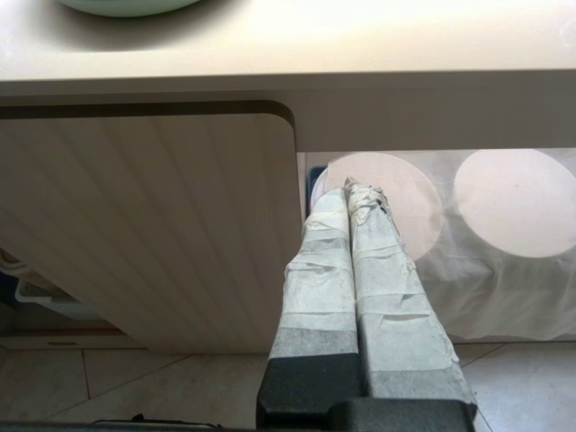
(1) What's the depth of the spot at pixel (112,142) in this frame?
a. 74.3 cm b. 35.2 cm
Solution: b
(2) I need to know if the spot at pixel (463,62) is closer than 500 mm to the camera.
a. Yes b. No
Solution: a
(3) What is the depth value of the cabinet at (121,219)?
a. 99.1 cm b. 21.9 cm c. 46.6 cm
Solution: c
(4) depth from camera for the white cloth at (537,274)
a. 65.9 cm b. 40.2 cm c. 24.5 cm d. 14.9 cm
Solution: a
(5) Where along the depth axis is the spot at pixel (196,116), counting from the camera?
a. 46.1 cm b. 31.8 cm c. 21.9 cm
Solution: b
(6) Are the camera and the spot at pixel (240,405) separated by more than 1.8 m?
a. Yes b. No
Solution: b
